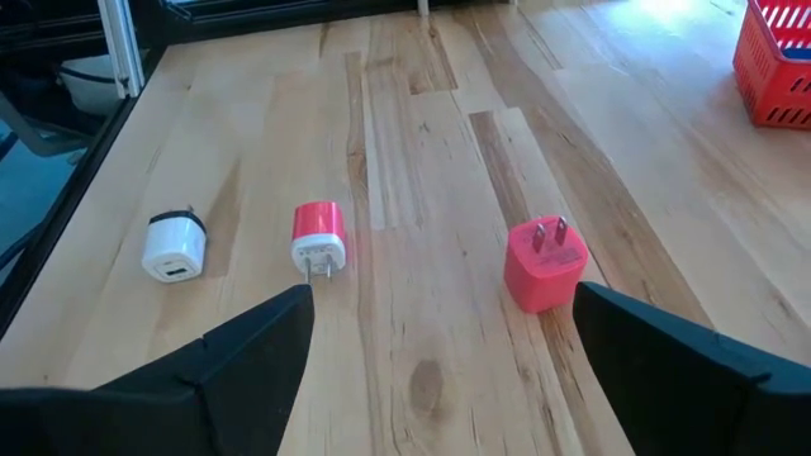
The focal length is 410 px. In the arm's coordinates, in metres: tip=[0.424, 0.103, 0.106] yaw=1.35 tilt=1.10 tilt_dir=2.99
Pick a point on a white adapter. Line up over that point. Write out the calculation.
White adapter: pixel (172, 259)
Spot straight below the gripper: (471, 428)
Offset right in the image ~ -0.169 m
Offset up in the image ~ 0.092 m
Image right, in the arm's axes = (cos(yaw), sin(yaw)) = (cos(1.35), sin(1.35)) = (0.219, 0.976)
Image up, in the arm's axes = (-sin(yaw), cos(yaw)) = (-0.976, 0.219)
Move = offset right * image right + offset up * image up = -0.169 * (0.219, 0.976) + 0.092 * (-0.976, 0.219) = (-0.127, -0.145) m
Target = tip + move = (0.424, 0.103) + (-0.127, -0.145) = (0.297, -0.042) m
Length of the move = sqrt((-0.127)**2 + (-0.145)**2) = 0.193 m
Lined up before the move (within 0.02 m)? 0.193 >= 0.02, so no
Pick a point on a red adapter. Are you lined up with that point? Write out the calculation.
Red adapter: pixel (548, 251)
Spot straight below the gripper: (471, 428)
Offset right in the image ~ 0.047 m
Offset up in the image ~ 0.070 m
Image right, in the arm's axes = (cos(yaw), sin(yaw)) = (cos(1.35), sin(1.35)) = (0.219, 0.976)
Image up, in the arm's axes = (-sin(yaw), cos(yaw)) = (-0.976, 0.219)
Move = offset right * image right + offset up * image up = 0.047 * (0.219, 0.976) + 0.070 * (-0.976, 0.219) = (-0.058, 0.061) m
Target = tip + move = (0.424, 0.103) + (-0.058, 0.061) = (0.366, 0.164) m
Length of the move = sqrt((-0.058)**2 + 0.061**2) = 0.084 m
Lined up (within 0.02 m)? 0.084 >= 0.02, so no
